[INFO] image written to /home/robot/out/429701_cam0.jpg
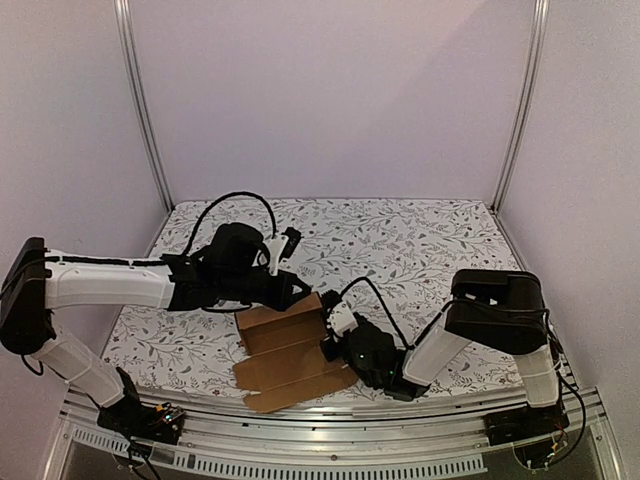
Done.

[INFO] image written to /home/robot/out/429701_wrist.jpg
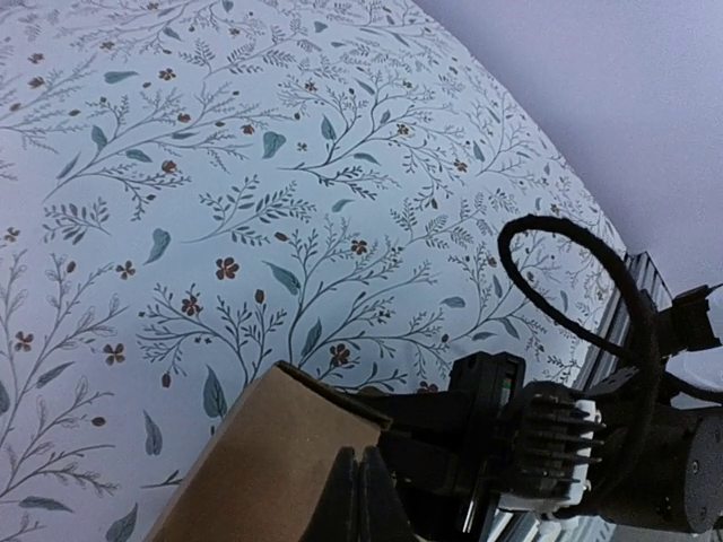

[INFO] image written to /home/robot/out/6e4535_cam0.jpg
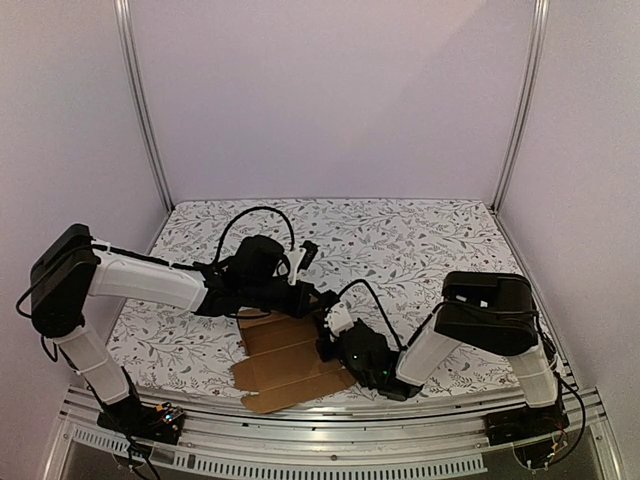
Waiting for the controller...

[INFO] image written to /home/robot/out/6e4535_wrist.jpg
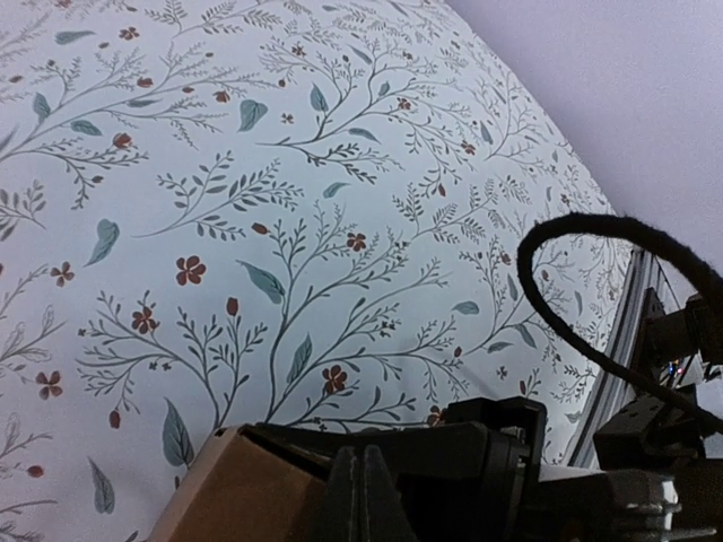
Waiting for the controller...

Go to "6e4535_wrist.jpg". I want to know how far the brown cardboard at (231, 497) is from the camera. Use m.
0.104 meters
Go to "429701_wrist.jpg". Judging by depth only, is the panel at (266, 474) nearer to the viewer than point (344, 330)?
yes
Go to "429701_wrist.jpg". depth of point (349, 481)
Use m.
0.075 meters
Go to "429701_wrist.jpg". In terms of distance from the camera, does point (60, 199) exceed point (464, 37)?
no
